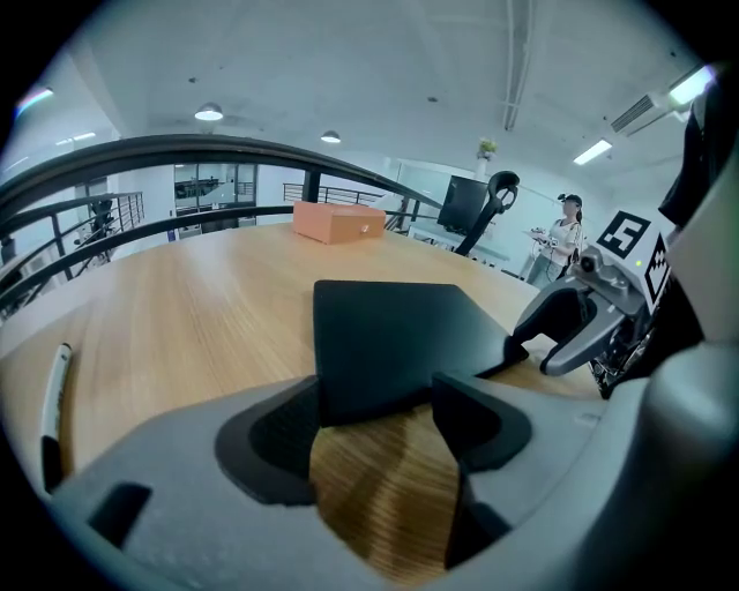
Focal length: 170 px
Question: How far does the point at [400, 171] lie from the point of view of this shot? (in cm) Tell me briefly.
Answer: Around 530.9 centimeters.

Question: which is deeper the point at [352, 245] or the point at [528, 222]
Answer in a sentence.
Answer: The point at [528, 222] is the more distant one.

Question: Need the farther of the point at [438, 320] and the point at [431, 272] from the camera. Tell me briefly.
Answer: The point at [431, 272].

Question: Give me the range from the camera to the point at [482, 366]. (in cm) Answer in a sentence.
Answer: It's roughly 11.9 centimeters from the lens.

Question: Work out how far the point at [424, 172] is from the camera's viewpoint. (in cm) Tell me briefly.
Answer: Roughly 496.5 centimeters from the viewpoint.

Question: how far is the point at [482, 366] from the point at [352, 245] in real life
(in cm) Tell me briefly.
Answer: approx 36.4 centimeters

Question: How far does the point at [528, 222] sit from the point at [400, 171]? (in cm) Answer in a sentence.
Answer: My estimate is 431.2 centimeters.

